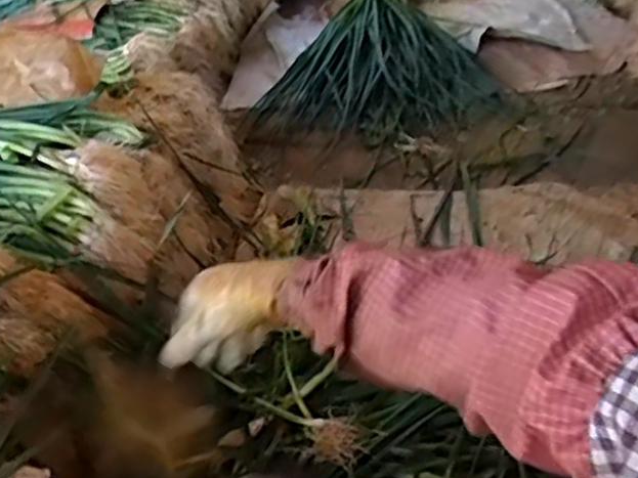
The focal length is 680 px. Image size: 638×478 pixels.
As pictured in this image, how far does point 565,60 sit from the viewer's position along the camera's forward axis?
74.73 inches

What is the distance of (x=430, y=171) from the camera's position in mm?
1544

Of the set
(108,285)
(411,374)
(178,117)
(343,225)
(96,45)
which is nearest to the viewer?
(411,374)

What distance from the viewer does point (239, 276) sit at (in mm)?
506

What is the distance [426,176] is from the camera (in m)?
1.524

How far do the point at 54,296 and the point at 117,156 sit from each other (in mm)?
254

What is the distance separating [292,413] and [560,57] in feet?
4.710

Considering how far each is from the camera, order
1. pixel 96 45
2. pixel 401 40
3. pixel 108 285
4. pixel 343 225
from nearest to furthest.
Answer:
pixel 108 285 → pixel 343 225 → pixel 96 45 → pixel 401 40

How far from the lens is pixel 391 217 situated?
4.573 ft

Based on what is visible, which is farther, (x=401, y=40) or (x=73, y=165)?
(x=401, y=40)

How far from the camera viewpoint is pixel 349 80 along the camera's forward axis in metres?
1.769

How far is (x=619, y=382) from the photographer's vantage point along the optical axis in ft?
1.085

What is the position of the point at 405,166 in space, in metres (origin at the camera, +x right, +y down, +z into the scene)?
(0.196, -0.167, 1.602)

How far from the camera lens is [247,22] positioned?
1.922 m

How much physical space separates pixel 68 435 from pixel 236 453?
20.4 cm

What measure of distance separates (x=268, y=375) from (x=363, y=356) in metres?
0.470

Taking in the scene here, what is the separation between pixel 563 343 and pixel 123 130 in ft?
2.667

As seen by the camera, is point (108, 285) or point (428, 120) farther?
point (428, 120)

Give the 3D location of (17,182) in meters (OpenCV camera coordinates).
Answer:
(-0.404, -0.076, 0.886)

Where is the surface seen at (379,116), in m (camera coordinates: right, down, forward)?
(0.146, -0.302, 1.707)

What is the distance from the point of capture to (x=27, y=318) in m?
0.723

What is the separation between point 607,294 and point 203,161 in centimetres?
94.9

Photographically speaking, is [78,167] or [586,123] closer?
[78,167]
